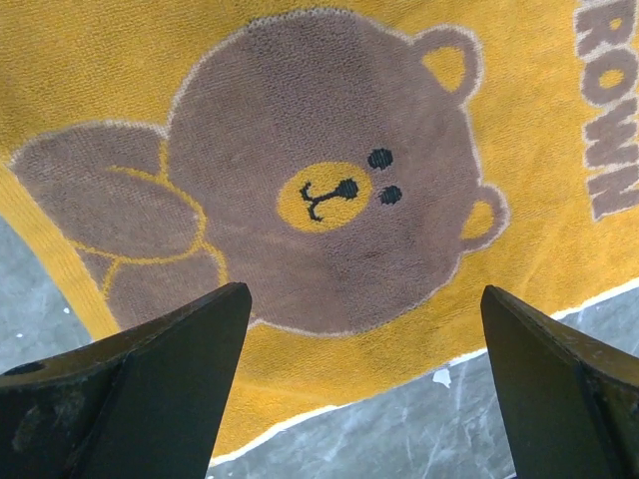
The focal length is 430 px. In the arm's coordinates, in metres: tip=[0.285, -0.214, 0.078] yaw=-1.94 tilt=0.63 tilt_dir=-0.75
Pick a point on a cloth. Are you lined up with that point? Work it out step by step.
Cloth: at (365, 155)
Where the gripper would land if lowered vertically: (331, 235)
Error right in the image ≈ 0.017 m
Error up in the image ≈ 0.039 m
Image right, in the arm's axes = (cos(yaw), sin(yaw)) = (cos(-1.94), sin(-1.94)) = (-0.361, -0.933)
Image up, in the arm's axes = (-sin(yaw), cos(yaw)) = (0.933, -0.361)
Move = error right · image right + error up · image up = 0.017 · (-0.361, -0.933) + 0.039 · (0.933, -0.361) = (0.030, -0.030) m
Goal = tip + move = (0.285, -0.214) + (0.030, -0.030) = (0.315, -0.244) m
Length of the move = √(0.030² + (-0.030)²) = 0.042 m
Lined up (within 0.02 m)? 0.042 ≥ 0.02, so no
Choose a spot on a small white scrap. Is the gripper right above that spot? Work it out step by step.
Small white scrap: at (442, 374)
Where the gripper would land if lowered vertically: (331, 235)
Error right in the image ≈ 0.069 m
Error up in the image ≈ -0.097 m
Image right, in the arm's axes = (cos(yaw), sin(yaw)) = (cos(-1.94), sin(-1.94)) = (-0.361, -0.933)
Image up, in the arm's axes = (-sin(yaw), cos(yaw)) = (0.933, -0.361)
Move = error right · image right + error up · image up = 0.069 · (-0.361, -0.933) + (-0.097) · (0.933, -0.361) = (-0.115, -0.029) m
Goal = tip + move = (0.285, -0.214) + (-0.115, -0.029) = (0.170, -0.243) m
Length of the move = √((-0.115)² + (-0.029)²) = 0.119 m
Lined up (within 0.02 m)? 0.119 ≥ 0.02, so no
